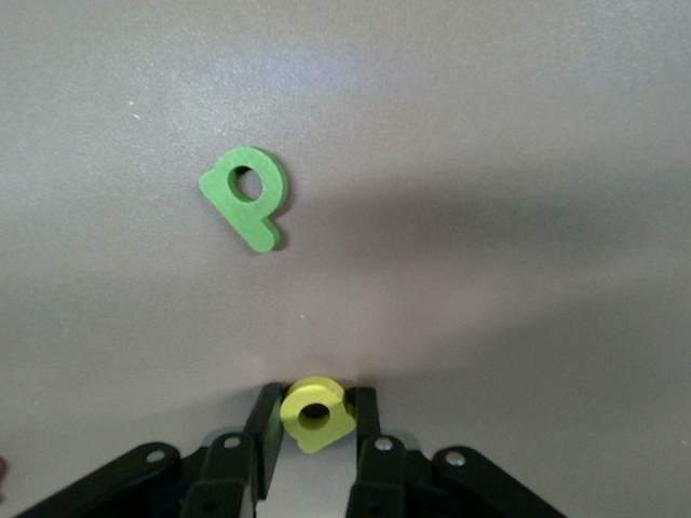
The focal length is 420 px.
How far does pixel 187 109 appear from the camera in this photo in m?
0.137

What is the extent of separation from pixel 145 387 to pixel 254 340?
0.048 meters

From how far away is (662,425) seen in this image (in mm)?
153

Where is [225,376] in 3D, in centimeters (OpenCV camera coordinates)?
(-4.6, 4.3, 15.7)

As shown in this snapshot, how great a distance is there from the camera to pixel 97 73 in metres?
0.136

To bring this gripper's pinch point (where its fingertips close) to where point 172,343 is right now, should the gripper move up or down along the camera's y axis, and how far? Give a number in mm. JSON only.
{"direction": "up", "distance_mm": 29}

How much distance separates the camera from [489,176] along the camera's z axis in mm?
137

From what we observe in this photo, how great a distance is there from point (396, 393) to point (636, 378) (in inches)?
3.42

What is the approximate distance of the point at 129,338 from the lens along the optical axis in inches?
6.11

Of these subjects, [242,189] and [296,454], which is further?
[296,454]

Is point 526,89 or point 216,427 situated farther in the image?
point 216,427

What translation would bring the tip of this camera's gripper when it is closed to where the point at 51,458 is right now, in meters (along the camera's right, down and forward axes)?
(-0.110, 0.021, 0.004)

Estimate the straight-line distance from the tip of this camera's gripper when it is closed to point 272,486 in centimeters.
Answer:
3.7

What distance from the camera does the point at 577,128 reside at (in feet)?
0.436

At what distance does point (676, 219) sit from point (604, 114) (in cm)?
4.3

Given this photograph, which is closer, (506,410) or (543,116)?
(543,116)

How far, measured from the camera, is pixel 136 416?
162 millimetres

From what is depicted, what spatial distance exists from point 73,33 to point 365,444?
157 mm

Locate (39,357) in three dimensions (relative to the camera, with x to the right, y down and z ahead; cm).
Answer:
(-11.8, 3.7, 15.9)

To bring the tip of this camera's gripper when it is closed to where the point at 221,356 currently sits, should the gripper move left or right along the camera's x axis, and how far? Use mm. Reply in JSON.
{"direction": "left", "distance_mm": 36}

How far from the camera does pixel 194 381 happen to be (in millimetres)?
158

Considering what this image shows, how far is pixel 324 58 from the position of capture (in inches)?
5.19

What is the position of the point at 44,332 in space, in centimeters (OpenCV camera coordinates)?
(-11.5, 2.7, 15.6)

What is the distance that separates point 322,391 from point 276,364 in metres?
0.020

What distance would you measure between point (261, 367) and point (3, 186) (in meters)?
0.111
